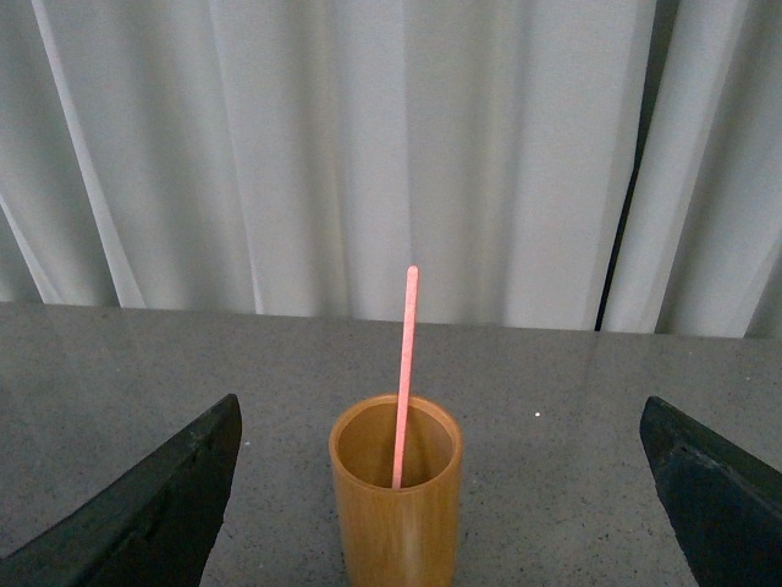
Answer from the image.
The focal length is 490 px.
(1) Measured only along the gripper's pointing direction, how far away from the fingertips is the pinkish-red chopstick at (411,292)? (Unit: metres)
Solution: 0.189 metres
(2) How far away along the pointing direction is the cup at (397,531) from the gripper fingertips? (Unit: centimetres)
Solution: 9.5 centimetres
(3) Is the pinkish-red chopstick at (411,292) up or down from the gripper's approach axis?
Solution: down
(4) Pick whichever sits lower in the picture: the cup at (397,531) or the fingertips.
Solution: the cup at (397,531)
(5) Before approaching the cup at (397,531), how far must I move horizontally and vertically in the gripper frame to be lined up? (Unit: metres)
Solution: left 0.005 metres, down 0.180 metres
